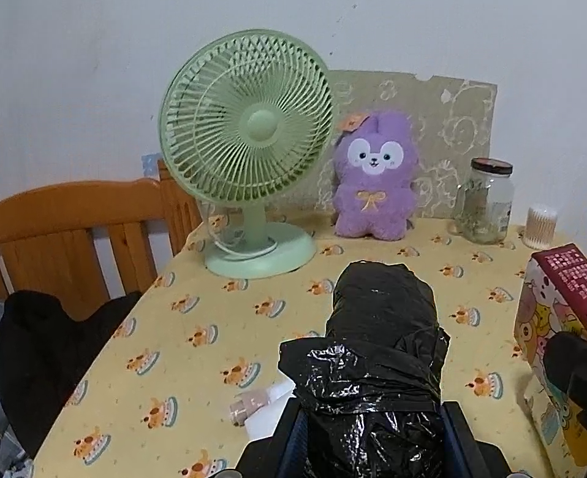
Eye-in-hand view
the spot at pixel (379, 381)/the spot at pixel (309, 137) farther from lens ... the spot at pixel (309, 137)
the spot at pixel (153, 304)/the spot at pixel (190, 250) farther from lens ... the spot at pixel (190, 250)
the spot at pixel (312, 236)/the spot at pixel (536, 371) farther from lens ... the spot at pixel (312, 236)
